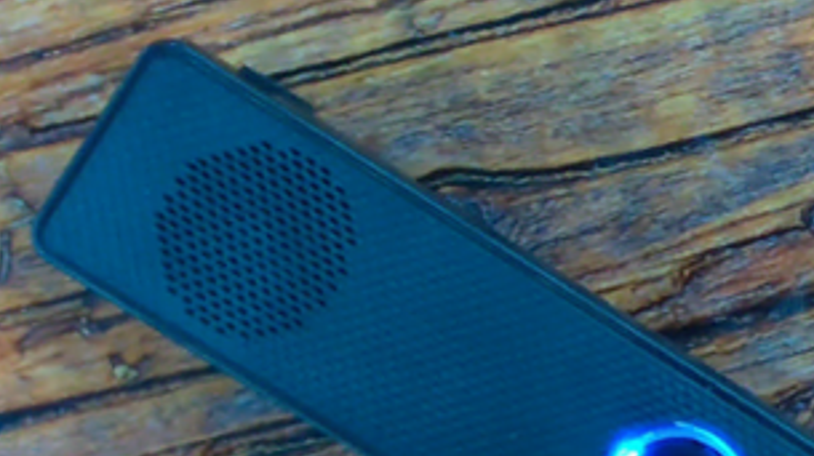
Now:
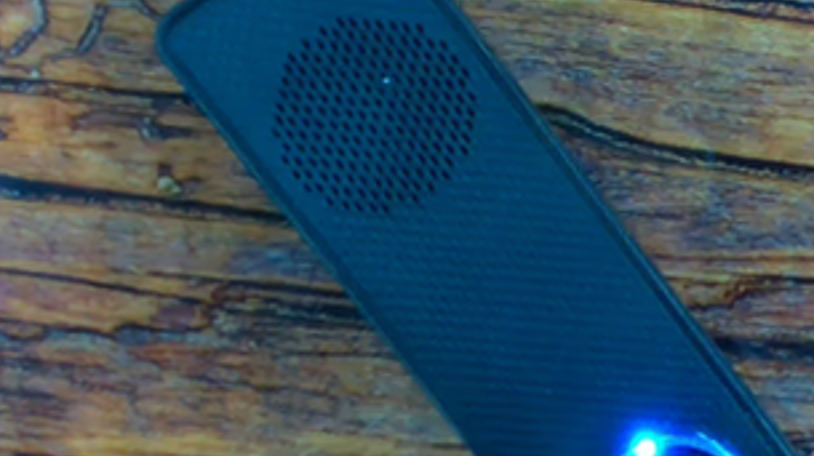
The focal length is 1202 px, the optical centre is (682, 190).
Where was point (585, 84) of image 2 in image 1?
[469, 137]
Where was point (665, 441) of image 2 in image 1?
[649, 437]
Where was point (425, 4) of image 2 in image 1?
[263, 120]
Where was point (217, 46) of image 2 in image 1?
[90, 231]
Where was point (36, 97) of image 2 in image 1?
out of view
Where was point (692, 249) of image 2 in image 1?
[626, 252]
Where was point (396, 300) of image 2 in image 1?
[340, 403]
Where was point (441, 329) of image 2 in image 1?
[392, 415]
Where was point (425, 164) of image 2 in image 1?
[319, 268]
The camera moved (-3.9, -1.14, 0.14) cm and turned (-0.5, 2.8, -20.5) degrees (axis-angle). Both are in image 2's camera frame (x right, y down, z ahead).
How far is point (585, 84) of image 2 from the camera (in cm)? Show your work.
Match in image 1: (469, 137)
Lens distortion: small
Without the rotation = (469, 137) rotated by (0.5, -2.8, 20.5) degrees = (443, 44)
Disparity in x = 443 − 585 = -142 px
Pixels from centre = 443 − 682 = -239 px
Depth = (focal length × move right − pixels from centre × move ahead) / disparity = (1202 × (-3.9) − (-239) × 0.14) / (-142) = (-4687.8 − (-33.46)) / (-142) = -4654.34 / (-142) = 32.8 cm
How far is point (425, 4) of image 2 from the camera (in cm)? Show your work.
Match in image 1: (263, 120)
Lens distortion: small
Without the rotation = (263, 120) rotated by (0.5, -2.8, 20.5) degrees = (251, -47)
Disparity in x = 251 − 425 = -174 px
Pixels from centre = 251 − 682 = -431 px
Depth = (focal length × move right − pixels from centre × move ahead) / disparity = (1202 × (-3.9) − (-431) × 0.14) / (-174) = (-4687.8 − (-60.34)) / (-174) = -4627.46 / (-174) = 26.6 cm
